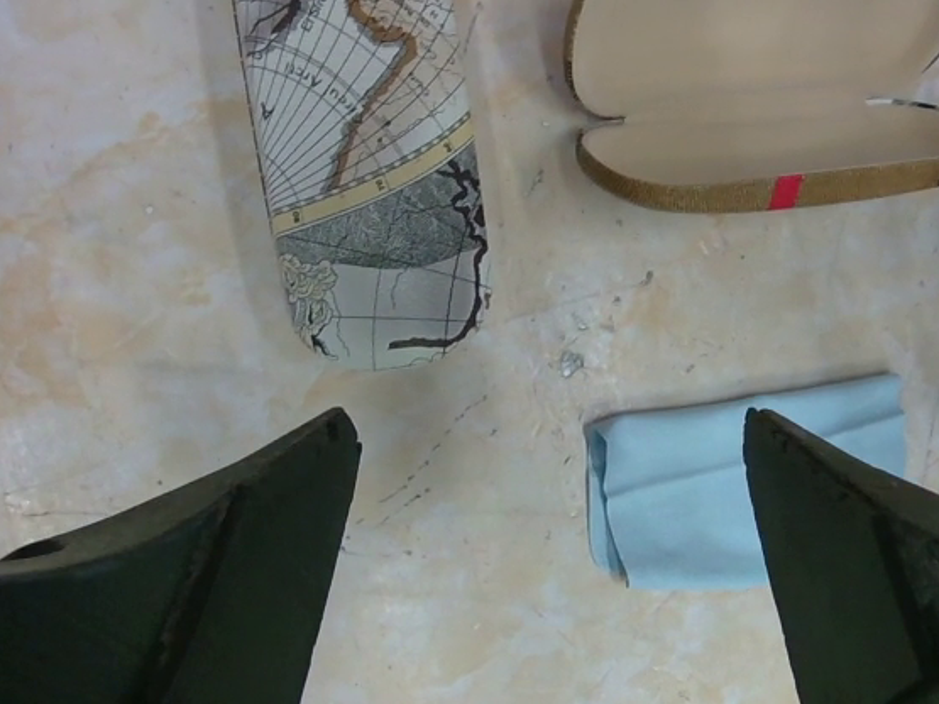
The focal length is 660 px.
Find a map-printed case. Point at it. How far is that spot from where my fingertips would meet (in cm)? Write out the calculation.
Where the fingertips would meet: pixel (550, 428), depth ≈ 14.9 cm
Map-printed case: pixel (361, 158), depth ≈ 17.7 cm
Forward = object depth − fingertip depth = 17.7 − 14.9 = 2.8 cm
Right of the fingertips ≈ -5.1 cm
Down from the fingertips ≈ -6.9 cm
Total distance = √(forward² + right² + down²) = √(2.8² + (-5.1)² + (-6.9)²) = 9.0 cm
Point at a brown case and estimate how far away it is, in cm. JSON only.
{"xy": [784, 73], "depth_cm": 26.0}
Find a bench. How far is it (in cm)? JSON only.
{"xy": [131, 275], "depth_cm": 19.4}
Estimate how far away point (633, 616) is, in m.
0.242
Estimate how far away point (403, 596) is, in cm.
21.7
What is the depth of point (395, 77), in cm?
18.1
